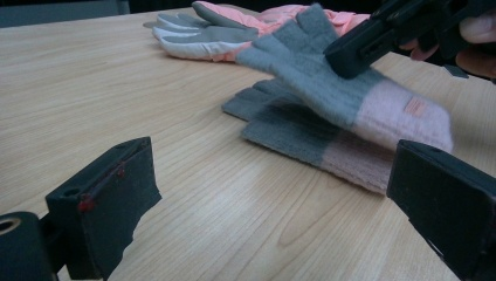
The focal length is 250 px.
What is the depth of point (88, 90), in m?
0.24
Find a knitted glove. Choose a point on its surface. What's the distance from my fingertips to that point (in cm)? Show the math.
Where the fingertips would meet: at (269, 157), depth: about 11.4 cm
Knitted glove: at (364, 103), depth: about 16.7 cm
Forward = object depth - fingertip depth = 16.7 - 11.4 = 5.3 cm
Right of the fingertips: about 6.7 cm
Down from the fingertips: about -3.2 cm
Straight-line distance = sqrt(forward^2 + right^2 + down^2) = sqrt(5.3^2 + 6.7^2 + (-3.2)^2) = 9.1 cm
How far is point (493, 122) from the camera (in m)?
0.27
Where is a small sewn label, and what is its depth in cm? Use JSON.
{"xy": [415, 107], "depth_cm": 16.7}
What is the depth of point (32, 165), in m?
0.16
